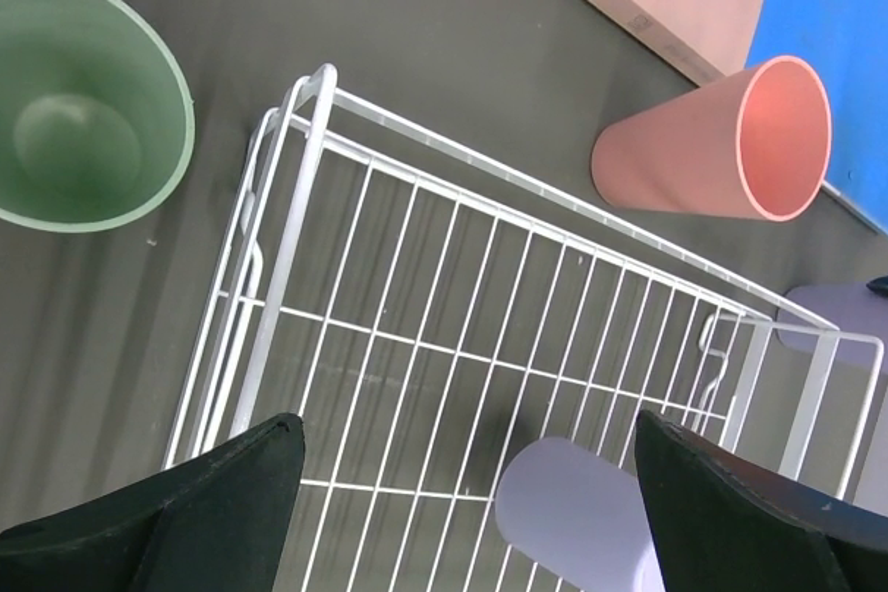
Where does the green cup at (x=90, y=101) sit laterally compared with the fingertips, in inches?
From here, 6.8 inches to the left.
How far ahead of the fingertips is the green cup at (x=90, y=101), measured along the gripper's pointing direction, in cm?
17.2 centimetres from the fingertips.
